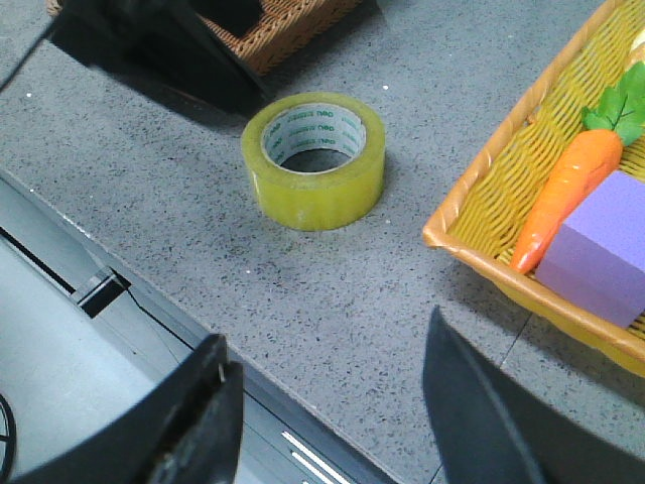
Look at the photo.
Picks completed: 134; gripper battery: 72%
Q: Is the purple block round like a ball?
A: No, it has flat sides.
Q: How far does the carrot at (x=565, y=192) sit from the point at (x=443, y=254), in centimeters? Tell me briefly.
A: About 9.2 cm.
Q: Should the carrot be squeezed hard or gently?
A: Gently
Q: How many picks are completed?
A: 134 picks have been completed.
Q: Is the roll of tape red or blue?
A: Yellow
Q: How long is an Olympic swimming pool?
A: 50 metres
